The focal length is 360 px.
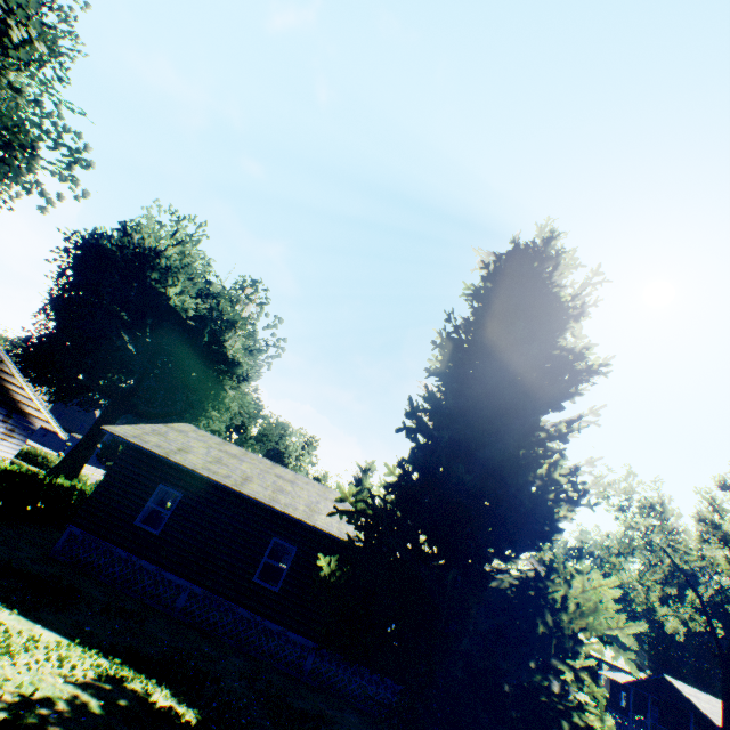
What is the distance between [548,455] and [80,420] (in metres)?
87.0

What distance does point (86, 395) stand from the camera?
36219 mm

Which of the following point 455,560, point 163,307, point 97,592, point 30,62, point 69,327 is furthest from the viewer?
point 69,327

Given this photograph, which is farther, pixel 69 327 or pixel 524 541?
pixel 69 327

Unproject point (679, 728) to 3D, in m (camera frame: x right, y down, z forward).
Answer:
(34.63, 40.03, 40.22)

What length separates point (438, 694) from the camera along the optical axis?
31.3ft

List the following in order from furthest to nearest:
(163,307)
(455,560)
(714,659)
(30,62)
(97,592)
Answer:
1. (714,659)
2. (163,307)
3. (30,62)
4. (97,592)
5. (455,560)

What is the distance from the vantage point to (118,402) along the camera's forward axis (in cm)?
3192

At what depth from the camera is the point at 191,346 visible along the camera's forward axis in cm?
2997

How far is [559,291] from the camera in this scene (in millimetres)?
15531

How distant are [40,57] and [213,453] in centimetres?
1636

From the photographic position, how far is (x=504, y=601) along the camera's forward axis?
361 inches

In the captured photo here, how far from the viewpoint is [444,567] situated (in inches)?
440

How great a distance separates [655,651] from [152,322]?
9570 centimetres

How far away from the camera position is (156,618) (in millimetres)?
12016

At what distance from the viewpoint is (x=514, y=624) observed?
29.7 ft

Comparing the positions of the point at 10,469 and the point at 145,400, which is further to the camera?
the point at 145,400

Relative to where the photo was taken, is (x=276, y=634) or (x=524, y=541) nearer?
(x=524, y=541)

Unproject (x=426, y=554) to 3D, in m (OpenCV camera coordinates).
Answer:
(1.93, 5.99, 11.52)

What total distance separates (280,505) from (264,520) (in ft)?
4.21

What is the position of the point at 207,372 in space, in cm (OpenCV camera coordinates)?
(-1405, 66, 3247)

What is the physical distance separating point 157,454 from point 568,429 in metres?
14.2

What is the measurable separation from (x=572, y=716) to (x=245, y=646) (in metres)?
10.5
